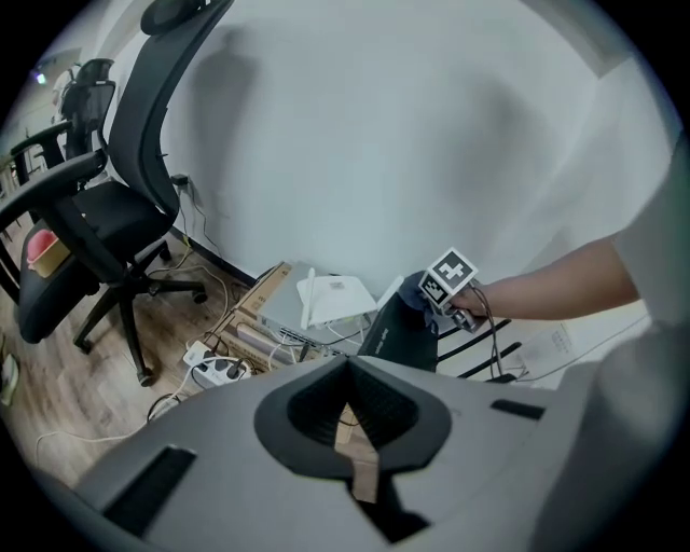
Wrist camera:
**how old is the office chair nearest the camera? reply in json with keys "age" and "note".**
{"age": null, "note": "can't tell the chair's age from the photo"}

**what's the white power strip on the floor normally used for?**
it's used to plug several electrical devices into one wall outlet.

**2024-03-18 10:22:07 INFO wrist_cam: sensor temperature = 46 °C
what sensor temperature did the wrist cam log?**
it logged a sensor temperature of 46 °c.

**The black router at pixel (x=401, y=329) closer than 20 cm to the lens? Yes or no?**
no

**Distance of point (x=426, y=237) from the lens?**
around 38.8 cm

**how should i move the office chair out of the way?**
hold it by the backrest or an armrest and roll it slowly, watching out for the cables on the floor.

